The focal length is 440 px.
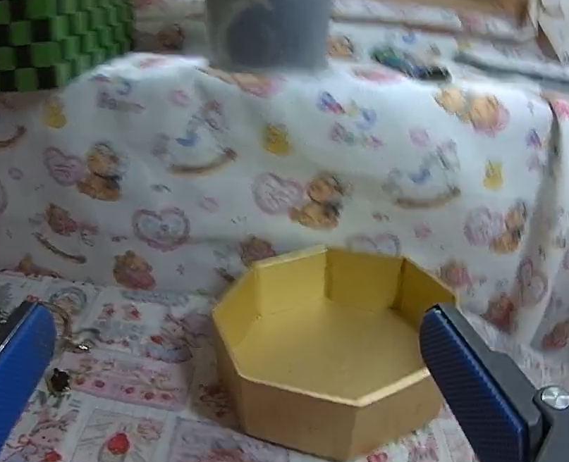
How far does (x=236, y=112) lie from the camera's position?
21.9cm

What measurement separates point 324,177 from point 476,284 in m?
0.132

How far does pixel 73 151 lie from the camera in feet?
0.746

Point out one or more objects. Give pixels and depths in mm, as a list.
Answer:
- box (331, 367): 222 mm

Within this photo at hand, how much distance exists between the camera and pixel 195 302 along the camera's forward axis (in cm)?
26.7

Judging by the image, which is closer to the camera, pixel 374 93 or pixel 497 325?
pixel 374 93

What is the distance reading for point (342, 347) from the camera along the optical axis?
0.235 m

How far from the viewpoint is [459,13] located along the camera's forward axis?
297 mm

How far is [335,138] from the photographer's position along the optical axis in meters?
0.221

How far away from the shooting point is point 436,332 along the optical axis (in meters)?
0.104

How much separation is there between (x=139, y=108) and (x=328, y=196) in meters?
0.116

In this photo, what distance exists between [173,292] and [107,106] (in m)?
0.125

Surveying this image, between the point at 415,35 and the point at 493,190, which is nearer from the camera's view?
the point at 493,190

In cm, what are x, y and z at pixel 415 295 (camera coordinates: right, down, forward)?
(7.6, 3.8, 24.0)

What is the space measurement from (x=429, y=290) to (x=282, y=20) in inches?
6.59

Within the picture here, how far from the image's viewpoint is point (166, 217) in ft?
0.820

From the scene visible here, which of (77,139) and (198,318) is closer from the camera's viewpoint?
(77,139)

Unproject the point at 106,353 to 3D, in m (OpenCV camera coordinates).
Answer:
(-0.097, 0.071, 0.221)
